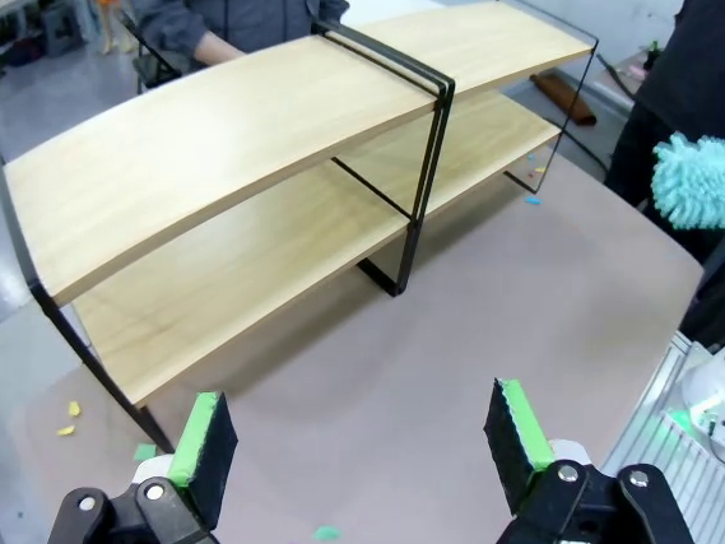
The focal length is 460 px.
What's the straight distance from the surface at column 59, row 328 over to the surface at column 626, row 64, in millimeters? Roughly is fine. 2043
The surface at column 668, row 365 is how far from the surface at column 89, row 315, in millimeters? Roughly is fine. 1039
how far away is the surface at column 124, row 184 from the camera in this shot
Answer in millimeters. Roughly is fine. 335
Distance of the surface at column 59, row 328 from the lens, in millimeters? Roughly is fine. 287
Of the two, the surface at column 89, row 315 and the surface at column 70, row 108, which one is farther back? surface at column 70, row 108
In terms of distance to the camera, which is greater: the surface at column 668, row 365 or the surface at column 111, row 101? surface at column 111, row 101
